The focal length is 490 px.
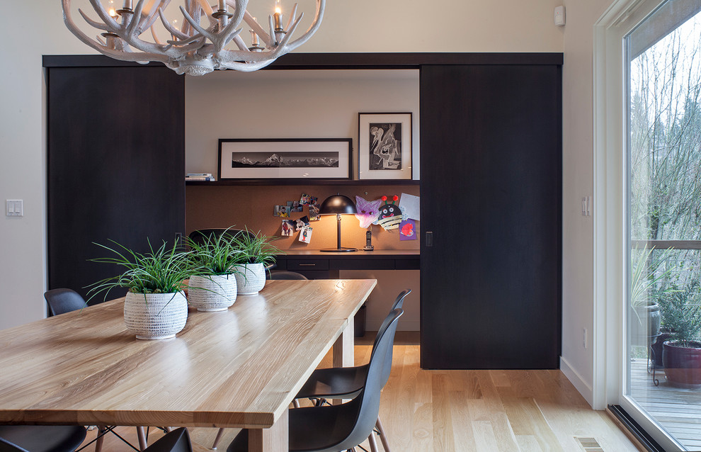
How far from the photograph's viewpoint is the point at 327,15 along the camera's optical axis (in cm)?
365

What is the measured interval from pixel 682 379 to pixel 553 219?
1.61 metres

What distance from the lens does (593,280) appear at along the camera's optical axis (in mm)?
2854

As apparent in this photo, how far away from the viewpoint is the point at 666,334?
2.23 m

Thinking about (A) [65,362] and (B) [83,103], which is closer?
(A) [65,362]

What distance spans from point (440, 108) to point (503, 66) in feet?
1.79

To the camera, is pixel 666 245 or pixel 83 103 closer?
pixel 666 245

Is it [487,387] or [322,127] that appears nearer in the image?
[487,387]

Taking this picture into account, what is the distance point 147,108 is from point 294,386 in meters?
3.19

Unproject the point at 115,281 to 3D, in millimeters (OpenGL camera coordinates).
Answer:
(-1718, -407, -3582)

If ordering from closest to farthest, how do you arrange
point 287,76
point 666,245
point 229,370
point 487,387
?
point 229,370 → point 666,245 → point 487,387 → point 287,76

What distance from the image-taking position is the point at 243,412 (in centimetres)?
91

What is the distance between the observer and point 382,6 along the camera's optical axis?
11.9ft

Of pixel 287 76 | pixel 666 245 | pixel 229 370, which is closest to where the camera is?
pixel 229 370

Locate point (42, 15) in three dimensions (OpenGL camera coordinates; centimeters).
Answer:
(-228, 156, -362)

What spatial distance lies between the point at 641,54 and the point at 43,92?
3950 mm

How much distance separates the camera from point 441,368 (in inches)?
142

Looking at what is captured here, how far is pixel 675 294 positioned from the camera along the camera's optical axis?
2.14m

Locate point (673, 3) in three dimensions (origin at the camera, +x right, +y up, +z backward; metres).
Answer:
(1.42, 0.98, -2.16)

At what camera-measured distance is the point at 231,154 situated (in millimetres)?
5008

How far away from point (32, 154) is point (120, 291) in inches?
47.2

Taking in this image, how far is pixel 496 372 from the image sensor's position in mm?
3523

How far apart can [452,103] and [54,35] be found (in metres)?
3.00
